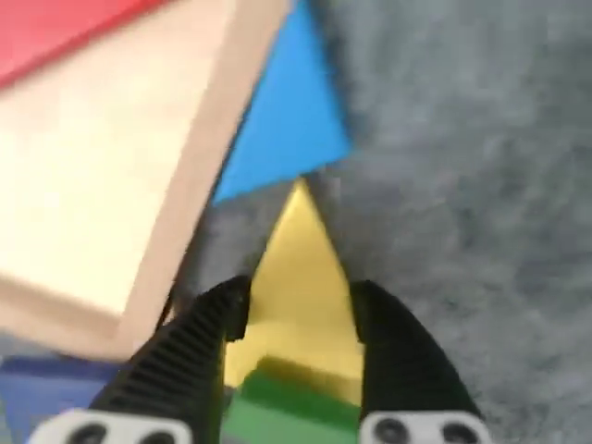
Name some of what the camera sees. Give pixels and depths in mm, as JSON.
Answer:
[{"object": "blue triangle", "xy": [288, 129], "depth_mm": 91}, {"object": "pale wooden tray", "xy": [188, 162], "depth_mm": 95}, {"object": "flat yellow triangle", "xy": [301, 268], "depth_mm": 111}]

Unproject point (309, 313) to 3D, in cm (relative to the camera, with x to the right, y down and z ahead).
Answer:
(0.5, 2.6, 11.5)

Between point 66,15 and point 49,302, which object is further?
point 49,302

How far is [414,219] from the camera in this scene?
111mm

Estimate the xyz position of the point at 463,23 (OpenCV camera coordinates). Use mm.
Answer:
(37, -41, 90)

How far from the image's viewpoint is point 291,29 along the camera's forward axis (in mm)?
83

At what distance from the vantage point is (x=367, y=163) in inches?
4.11

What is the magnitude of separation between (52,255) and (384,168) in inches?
3.57

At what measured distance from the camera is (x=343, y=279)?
0.369ft

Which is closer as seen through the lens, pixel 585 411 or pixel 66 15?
pixel 66 15

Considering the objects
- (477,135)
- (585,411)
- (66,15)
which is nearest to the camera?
(66,15)

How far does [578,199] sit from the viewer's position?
10.7cm

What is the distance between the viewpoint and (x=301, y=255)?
10.9 cm

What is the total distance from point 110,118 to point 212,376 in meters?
0.062

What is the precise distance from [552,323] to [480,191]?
0.164 ft

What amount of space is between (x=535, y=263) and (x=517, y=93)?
0.047 metres

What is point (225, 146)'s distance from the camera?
0.307 feet

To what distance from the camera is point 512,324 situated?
0.124 meters
